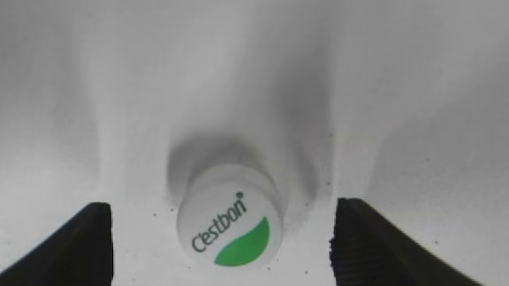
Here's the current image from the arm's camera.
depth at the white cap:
11.6 cm
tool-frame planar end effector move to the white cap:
right: 0.1 cm, up: 0.6 cm
